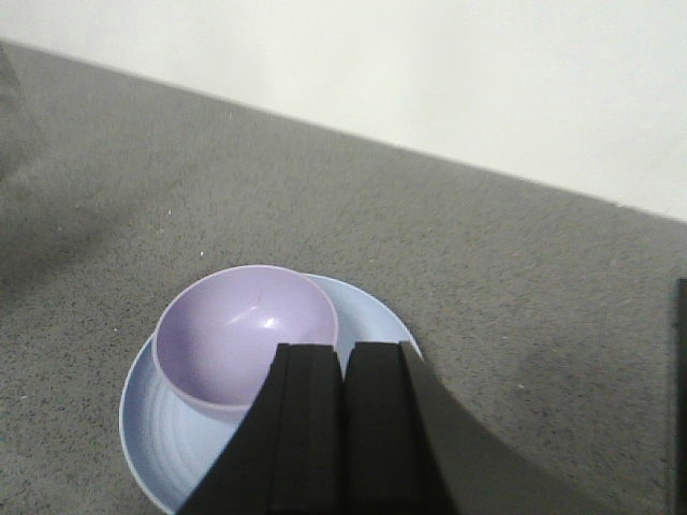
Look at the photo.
> Give the 3D distance separating the spot at column 341, row 252 and the spot at column 492, row 102.
24.8 cm.
> distance from the spot at column 27, row 97 to the spot at column 268, row 87?
35.3 cm.
> What distance separates the spot at column 492, row 102 from the camera?
60.5 cm.
> Need to know if the spot at column 74, row 52 is further from the camera than the spot at column 369, row 299.
Yes.
> is the spot at column 27, row 97 more distant from the lens than the spot at column 341, row 252
Yes.
> What's the camera's distance to the spot at column 19, row 304?
48.2 cm.
> Depth reading at the spot at column 268, row 87?
73.4 cm.
> Calculate the distance from the spot at column 74, row 52 to the spot at column 369, row 299.
70.3 cm.
